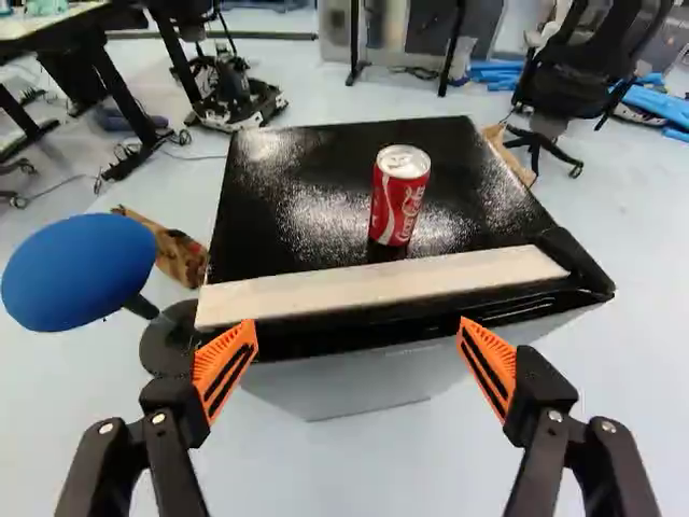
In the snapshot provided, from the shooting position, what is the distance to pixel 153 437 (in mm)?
98

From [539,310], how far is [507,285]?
0.047 meters

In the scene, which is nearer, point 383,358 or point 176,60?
point 383,358

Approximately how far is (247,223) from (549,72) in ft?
6.257

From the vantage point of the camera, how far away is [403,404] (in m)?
0.922

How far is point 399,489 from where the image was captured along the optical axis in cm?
80.1

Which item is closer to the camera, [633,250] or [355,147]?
[355,147]

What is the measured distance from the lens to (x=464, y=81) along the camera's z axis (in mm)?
2389

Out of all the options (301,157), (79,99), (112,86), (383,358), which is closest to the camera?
(383,358)

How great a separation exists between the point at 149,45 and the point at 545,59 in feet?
13.843

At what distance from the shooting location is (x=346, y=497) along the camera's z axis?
2.554ft

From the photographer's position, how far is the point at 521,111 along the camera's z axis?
2144 millimetres

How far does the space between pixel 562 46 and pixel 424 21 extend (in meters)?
1.500

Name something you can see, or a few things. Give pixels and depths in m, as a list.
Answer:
- pale strip [377, 284]: 0.294 m
- red drink can [399, 199]: 0.263 m

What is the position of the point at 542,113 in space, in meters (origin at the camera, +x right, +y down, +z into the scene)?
(1.204, -1.010, 1.641)

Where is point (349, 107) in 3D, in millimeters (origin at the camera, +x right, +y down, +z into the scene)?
(-51, -1374, 2168)

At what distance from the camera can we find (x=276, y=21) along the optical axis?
3.541 metres

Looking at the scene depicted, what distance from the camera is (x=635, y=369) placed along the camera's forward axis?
103.1 centimetres
